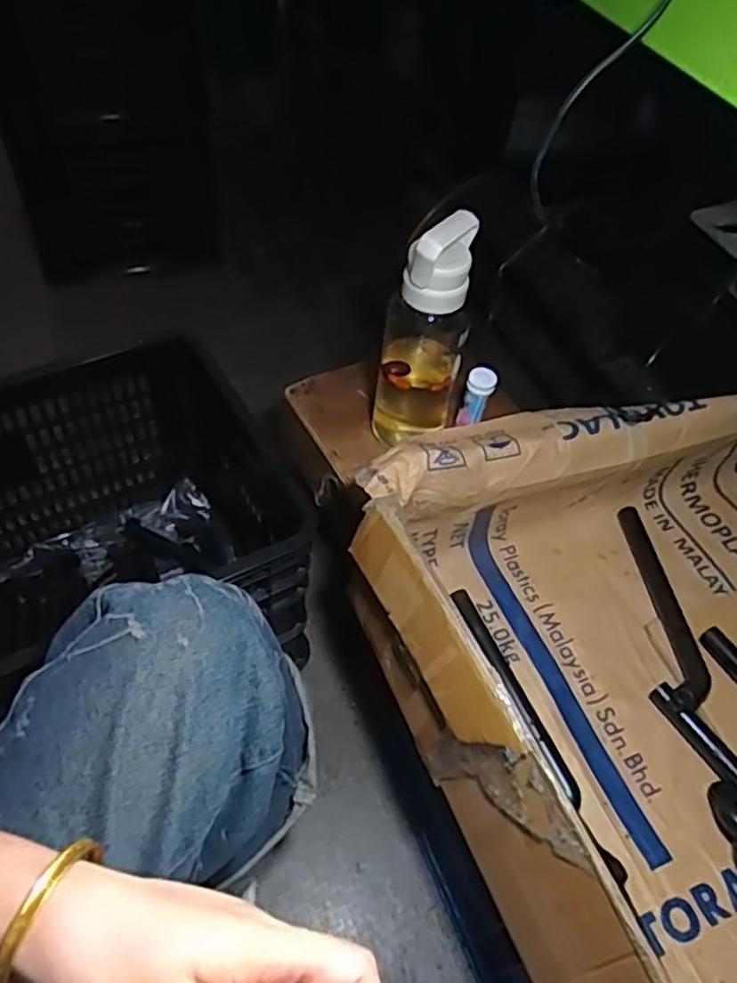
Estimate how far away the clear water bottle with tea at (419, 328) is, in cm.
78.8
